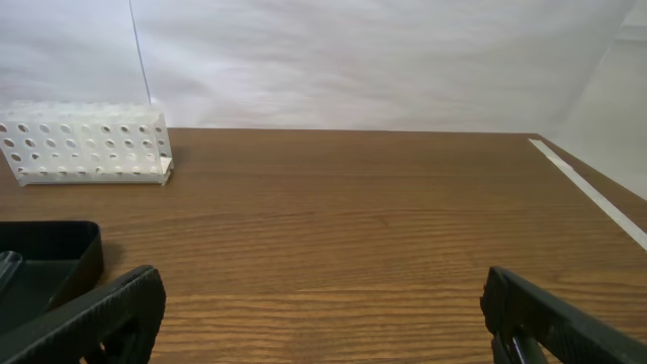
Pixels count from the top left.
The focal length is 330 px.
range to the pale strip @ (585,192): 19.5 inches
the tray @ (61,243) depth value: 12.1 inches
the pale strip @ (585,192) to the tray @ (61,243) straight line: 26.5 inches
the spot at (421,258) z distance from camera: 14.0 inches
dist the rack @ (86,144) to the spot at (421,258): 16.6 inches
estimated depth of the spot at (36,148): 15.8 inches
estimated 3D distance, the spot at (148,176) to the spot at (219,202): 4.2 inches
range to the rack @ (86,144): 16.0 inches
